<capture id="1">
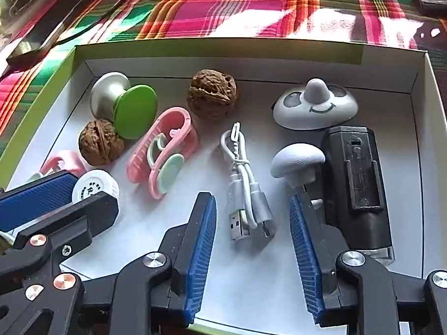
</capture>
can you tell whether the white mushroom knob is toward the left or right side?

right

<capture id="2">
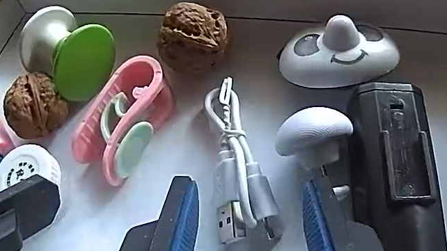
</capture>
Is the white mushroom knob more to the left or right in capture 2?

right

